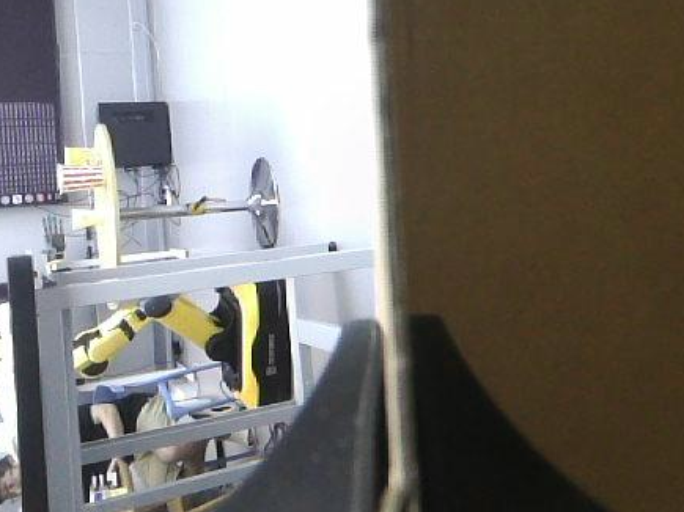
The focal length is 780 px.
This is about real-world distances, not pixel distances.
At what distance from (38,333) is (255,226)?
2.368 m

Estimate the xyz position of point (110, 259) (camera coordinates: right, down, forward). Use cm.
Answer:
(-101.3, 1.1, 352.1)

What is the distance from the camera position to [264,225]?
3970 millimetres

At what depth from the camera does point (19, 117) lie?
513.3 cm

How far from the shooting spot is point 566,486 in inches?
2.94

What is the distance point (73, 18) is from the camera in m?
5.231

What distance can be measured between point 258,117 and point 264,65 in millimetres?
284

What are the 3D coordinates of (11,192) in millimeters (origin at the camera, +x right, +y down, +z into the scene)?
(-2115, -421, 5150)

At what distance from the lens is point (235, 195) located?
4.371m

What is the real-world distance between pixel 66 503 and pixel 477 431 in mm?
1893

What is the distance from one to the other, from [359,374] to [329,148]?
310.7 cm

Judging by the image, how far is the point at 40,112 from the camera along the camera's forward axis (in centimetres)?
517.6

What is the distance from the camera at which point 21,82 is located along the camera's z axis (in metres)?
5.123

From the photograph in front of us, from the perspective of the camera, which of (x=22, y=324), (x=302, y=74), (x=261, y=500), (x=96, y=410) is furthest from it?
(x=96, y=410)

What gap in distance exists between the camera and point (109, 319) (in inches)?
144.96

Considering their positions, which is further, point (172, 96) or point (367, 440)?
point (172, 96)

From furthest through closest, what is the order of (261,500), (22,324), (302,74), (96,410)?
(96,410) > (302,74) > (22,324) > (261,500)

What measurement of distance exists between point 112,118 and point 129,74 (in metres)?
0.361

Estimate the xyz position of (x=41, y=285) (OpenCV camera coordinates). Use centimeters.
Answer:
(-69.2, 6.2, 187.2)

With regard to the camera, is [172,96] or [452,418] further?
[172,96]

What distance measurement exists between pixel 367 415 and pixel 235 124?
14.112 feet

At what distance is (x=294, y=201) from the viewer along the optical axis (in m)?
3.592

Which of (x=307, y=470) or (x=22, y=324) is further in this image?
(x=22, y=324)
